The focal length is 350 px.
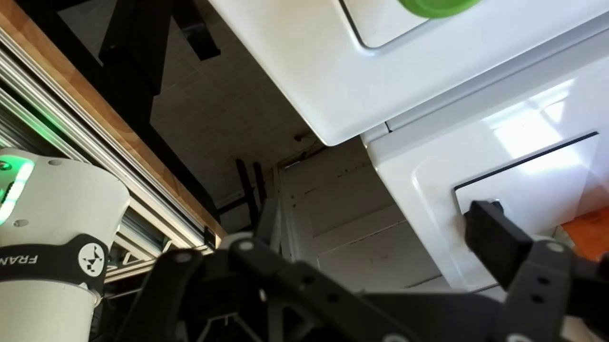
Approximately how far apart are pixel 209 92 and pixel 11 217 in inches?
45.26

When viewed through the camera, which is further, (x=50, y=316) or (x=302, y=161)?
(x=302, y=161)

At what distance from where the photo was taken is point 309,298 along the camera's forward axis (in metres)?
0.084

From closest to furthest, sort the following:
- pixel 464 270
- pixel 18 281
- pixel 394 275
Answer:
pixel 18 281 → pixel 464 270 → pixel 394 275

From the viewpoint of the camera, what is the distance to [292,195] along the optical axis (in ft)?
5.769

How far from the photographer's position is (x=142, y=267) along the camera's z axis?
2.141 feet

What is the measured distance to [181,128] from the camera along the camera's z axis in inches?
61.72

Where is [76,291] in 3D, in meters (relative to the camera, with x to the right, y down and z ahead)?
(-0.240, 0.124, 0.363)

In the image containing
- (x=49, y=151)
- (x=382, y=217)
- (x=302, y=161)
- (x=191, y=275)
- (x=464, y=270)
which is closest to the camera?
(x=191, y=275)

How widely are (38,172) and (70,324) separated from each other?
173 millimetres

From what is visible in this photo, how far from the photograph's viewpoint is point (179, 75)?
4.444 feet

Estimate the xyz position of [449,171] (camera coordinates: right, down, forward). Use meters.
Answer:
(0.199, -0.002, 0.490)

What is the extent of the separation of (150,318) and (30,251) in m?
0.362

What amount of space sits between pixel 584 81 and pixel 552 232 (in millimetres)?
457

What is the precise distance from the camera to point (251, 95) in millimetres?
1499

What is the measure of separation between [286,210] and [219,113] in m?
0.563

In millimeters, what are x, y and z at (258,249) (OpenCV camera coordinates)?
(-16, 25, 112)

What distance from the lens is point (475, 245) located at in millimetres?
152

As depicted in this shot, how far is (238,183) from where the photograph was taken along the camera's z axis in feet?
6.300

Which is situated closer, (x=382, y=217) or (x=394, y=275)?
(x=394, y=275)

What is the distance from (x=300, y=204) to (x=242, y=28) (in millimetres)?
1452

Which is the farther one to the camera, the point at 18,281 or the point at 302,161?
the point at 302,161

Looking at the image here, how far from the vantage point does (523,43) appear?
33.7cm
